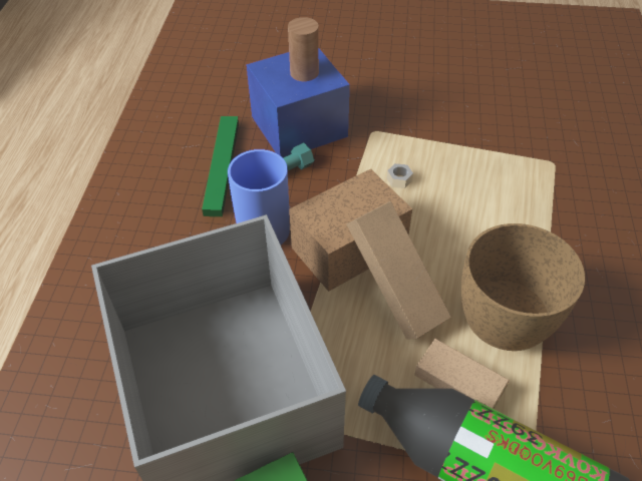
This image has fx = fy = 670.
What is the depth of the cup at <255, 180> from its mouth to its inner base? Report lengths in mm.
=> 84
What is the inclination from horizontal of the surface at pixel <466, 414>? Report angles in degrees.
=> 11
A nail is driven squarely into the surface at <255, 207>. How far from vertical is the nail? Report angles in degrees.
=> 90
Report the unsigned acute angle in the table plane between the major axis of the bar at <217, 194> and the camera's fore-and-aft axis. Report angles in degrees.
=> 3
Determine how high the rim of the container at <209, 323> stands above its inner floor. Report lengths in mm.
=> 102
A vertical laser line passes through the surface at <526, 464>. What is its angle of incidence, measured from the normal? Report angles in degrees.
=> 13
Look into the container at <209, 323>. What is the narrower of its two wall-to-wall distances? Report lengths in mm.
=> 150
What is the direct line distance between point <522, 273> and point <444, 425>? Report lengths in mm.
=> 219
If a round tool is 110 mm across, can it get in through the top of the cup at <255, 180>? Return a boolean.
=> false
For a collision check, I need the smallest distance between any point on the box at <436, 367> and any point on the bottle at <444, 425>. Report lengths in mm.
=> 15
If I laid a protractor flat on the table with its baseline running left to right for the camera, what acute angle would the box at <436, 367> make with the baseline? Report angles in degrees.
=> 35
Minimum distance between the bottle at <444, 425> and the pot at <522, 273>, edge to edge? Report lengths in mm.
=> 74
